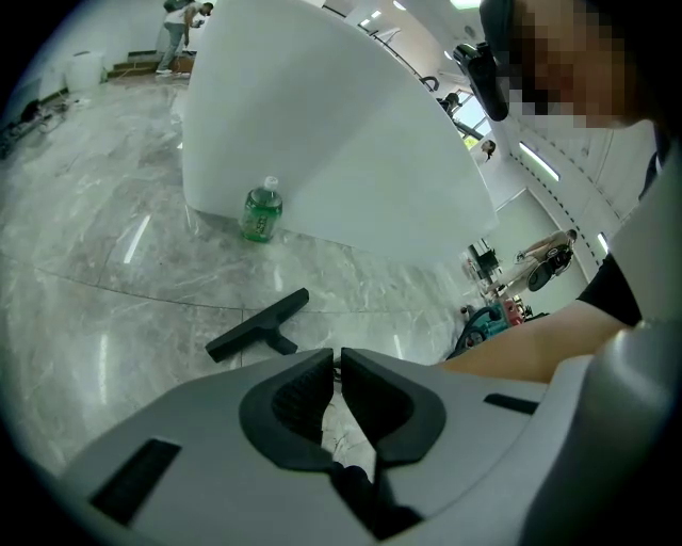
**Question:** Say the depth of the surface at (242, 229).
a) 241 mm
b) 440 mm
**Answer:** b

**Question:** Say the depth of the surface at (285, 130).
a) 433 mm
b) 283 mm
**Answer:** b

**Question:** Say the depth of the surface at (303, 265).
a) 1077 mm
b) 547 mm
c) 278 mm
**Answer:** b

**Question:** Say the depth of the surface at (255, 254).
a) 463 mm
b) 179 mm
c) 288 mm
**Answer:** a

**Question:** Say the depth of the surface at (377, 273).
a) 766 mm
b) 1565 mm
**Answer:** a

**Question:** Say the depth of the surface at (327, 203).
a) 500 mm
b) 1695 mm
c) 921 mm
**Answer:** a

